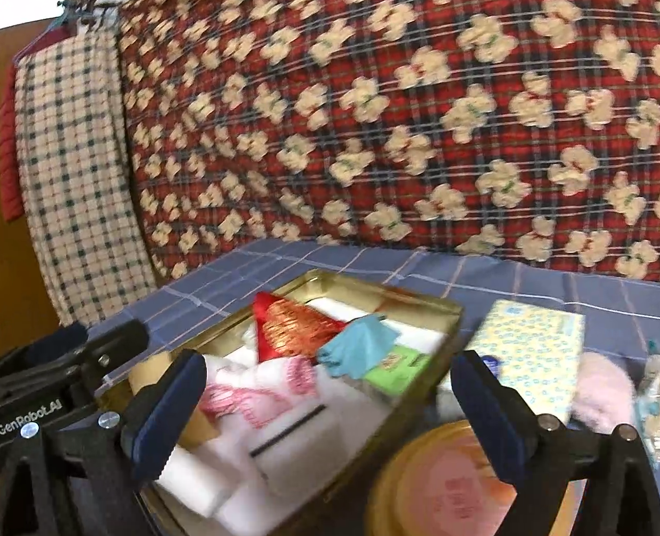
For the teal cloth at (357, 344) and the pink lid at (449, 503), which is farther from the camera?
It would be the teal cloth.
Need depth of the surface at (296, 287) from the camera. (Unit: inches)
It's about 14.7 in away.
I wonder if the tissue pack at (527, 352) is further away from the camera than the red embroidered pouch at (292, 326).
No.
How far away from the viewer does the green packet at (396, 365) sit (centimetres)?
I'd say 23.8 cm.
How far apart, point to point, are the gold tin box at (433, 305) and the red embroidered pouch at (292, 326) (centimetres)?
13.4 cm
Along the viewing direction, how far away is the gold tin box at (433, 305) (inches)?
Somewhere near 11.6 in.
